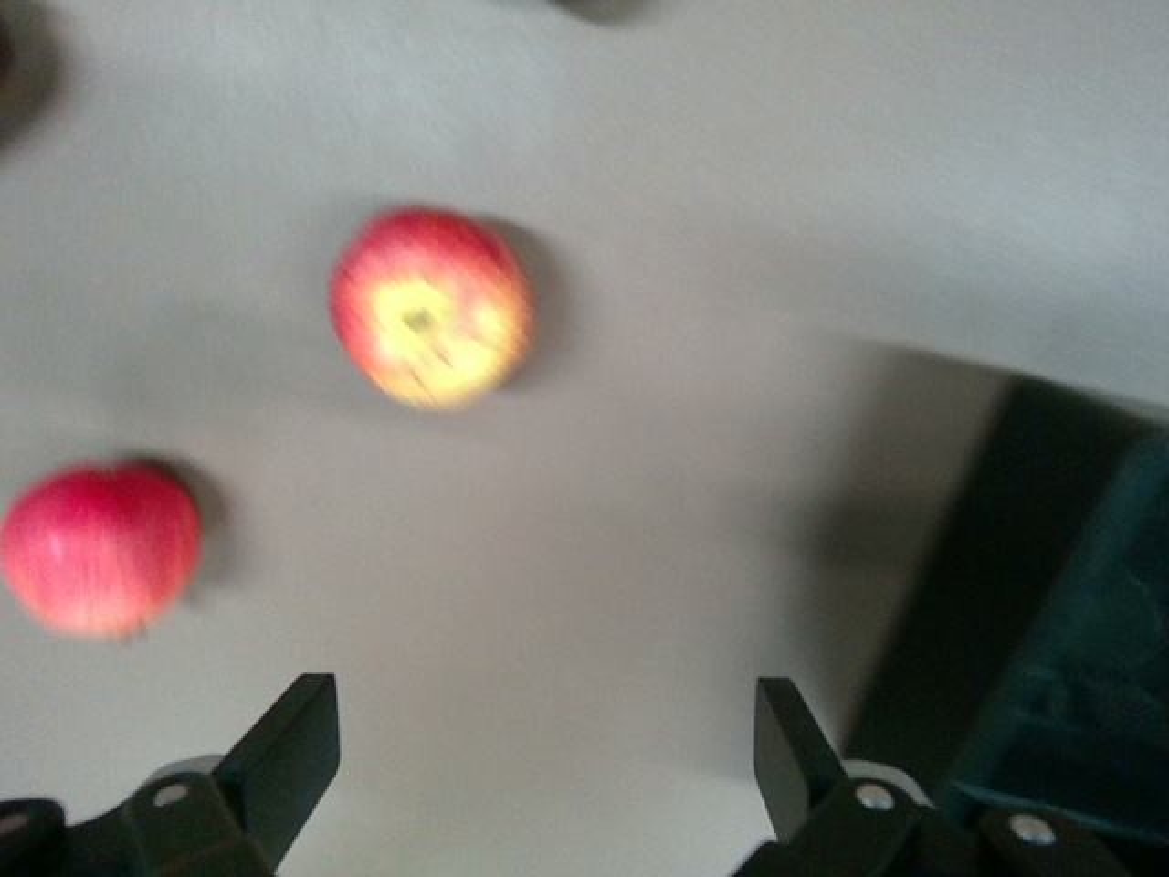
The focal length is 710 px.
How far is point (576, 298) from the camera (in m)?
0.31
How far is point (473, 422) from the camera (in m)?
0.33
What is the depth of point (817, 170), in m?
0.28
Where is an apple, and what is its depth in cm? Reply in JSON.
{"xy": [428, 296], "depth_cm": 24.8}
